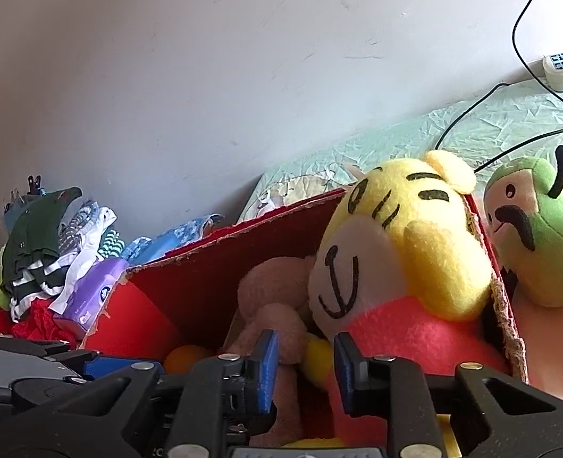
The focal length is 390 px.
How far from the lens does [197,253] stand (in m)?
0.313

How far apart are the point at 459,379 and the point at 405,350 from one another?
7.2cm

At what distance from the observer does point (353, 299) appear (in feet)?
0.595

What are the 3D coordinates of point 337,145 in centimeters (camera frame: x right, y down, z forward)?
(9.8, -14.8, 68.6)

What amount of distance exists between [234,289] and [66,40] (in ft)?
2.257

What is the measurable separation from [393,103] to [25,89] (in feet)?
2.669

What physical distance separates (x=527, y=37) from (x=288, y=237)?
545mm

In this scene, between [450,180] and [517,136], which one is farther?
[517,136]

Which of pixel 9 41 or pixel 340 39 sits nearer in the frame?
pixel 340 39

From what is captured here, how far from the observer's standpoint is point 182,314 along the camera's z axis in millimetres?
365

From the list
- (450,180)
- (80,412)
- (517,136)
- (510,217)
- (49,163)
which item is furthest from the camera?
(49,163)

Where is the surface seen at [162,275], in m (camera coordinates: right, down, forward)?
(-0.104, 0.039, 0.335)

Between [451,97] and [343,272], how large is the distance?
1.763 ft

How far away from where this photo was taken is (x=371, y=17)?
55.4 centimetres

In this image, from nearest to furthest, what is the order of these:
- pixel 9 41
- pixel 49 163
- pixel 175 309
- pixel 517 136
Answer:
1. pixel 175 309
2. pixel 517 136
3. pixel 9 41
4. pixel 49 163

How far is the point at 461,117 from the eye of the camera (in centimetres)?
54.6

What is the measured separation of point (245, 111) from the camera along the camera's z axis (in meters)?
0.700

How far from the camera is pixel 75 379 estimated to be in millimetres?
150

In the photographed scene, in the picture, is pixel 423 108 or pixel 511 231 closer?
pixel 511 231

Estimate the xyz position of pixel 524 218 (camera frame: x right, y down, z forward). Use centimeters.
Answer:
(15.7, -0.8, 22.3)

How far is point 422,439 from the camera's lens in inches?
2.27

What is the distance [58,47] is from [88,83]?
0.114m

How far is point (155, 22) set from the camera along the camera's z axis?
24.49 inches
